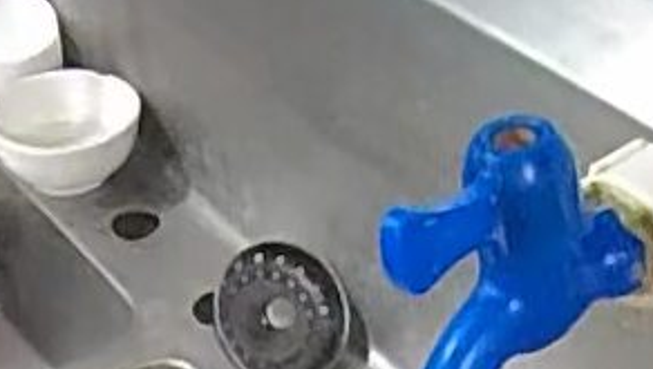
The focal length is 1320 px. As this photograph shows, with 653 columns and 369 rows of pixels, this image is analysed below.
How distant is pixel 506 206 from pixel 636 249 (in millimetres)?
53

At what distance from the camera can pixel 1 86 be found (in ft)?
2.839

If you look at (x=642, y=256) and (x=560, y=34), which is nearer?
(x=642, y=256)

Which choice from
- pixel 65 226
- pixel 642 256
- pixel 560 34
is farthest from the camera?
pixel 65 226

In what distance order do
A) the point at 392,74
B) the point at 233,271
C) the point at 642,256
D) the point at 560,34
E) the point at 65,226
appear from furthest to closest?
the point at 65,226, the point at 233,271, the point at 392,74, the point at 560,34, the point at 642,256

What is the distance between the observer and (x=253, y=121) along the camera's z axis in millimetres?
763

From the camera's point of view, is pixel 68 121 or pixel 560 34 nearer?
pixel 560 34

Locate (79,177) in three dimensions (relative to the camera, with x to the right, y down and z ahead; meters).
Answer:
(-0.157, -0.004, 0.835)

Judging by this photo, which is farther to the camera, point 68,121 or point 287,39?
point 68,121

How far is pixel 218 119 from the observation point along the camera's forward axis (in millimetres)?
794

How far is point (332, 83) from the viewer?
0.691m

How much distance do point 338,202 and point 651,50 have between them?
0.220 m

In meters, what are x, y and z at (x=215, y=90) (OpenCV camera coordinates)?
(-0.066, -0.056, 0.789)

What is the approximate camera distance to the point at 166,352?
0.746m

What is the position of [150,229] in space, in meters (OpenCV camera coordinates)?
(-0.111, 0.028, 0.834)

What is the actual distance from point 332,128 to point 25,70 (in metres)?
0.268

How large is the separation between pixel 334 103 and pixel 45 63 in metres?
0.270

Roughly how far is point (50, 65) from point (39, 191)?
0.297 feet

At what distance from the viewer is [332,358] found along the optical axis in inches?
28.47

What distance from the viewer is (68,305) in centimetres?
97.0

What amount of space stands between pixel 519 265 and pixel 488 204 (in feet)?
0.072

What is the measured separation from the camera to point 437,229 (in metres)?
0.291

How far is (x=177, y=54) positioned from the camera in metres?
0.817
